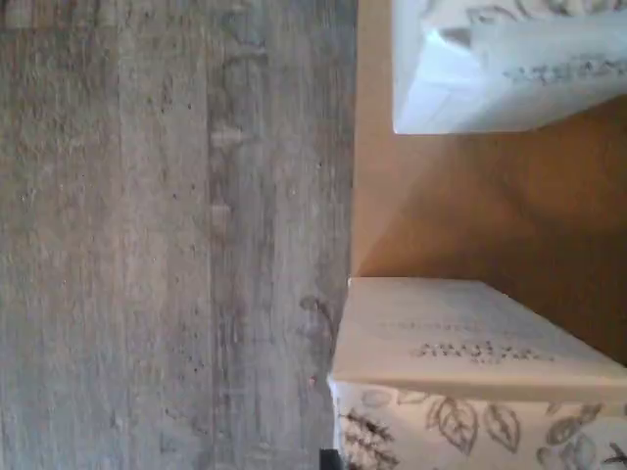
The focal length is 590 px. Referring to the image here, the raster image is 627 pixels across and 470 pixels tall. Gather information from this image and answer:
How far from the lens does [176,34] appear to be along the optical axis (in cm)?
36.1

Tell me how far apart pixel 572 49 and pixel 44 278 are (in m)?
0.35

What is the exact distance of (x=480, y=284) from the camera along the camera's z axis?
280 millimetres

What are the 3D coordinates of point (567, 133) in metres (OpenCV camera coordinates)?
(0.116, -0.053, 0.281)

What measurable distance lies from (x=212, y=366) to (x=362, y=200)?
16.1 centimetres

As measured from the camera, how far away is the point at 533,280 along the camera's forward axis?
289 millimetres

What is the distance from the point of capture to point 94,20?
363mm

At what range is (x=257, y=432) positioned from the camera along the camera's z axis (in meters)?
0.38

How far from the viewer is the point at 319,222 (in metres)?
0.37

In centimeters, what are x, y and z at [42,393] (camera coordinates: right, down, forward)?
(-18.3, 9.6, 38.9)

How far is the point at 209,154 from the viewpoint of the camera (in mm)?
367

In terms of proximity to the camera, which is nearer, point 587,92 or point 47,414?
point 587,92

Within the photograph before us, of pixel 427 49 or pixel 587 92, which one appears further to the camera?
pixel 587 92

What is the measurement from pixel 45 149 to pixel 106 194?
0.154ft

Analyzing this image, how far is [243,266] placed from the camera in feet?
1.22

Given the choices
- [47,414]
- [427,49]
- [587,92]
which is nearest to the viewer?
[427,49]

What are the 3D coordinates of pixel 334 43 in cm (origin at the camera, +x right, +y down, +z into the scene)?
(0.8, -12.1, 35.6)

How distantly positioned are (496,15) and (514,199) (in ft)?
0.64

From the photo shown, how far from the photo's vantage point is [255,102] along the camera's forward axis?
362 mm

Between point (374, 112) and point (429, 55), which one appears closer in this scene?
point (429, 55)

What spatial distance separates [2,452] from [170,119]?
24.9 centimetres

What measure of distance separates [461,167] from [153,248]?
0.20m

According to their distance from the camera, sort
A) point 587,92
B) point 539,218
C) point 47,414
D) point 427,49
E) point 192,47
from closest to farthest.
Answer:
point 427,49, point 587,92, point 539,218, point 192,47, point 47,414
